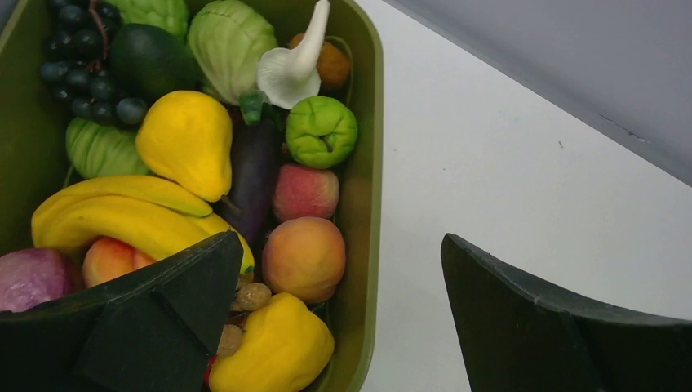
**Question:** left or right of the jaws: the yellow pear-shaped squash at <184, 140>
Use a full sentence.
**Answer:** For alignment with the yellow pear-shaped squash at <184, 140>, the direction of travel is left.

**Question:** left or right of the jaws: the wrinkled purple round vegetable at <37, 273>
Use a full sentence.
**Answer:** For alignment with the wrinkled purple round vegetable at <37, 273>, the direction of travel is left.

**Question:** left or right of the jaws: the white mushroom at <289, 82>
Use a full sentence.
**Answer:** For alignment with the white mushroom at <289, 82>, the direction of travel is left.

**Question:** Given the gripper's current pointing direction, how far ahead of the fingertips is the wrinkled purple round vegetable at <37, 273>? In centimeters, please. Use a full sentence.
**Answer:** Ignoring sideways offset, the wrinkled purple round vegetable at <37, 273> is ahead of the fingertips along the tool axis by 1.8 centimeters.

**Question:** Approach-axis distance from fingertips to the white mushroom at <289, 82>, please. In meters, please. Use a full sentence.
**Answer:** Ignoring sideways offset, the white mushroom at <289, 82> is ahead of the fingertips along the tool axis by 0.207 meters.

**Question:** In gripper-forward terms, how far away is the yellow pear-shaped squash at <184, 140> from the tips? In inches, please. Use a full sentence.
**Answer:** For the fingertips to be even with the yellow pear-shaped squash at <184, 140>, the arm must advance 4.5 inches.

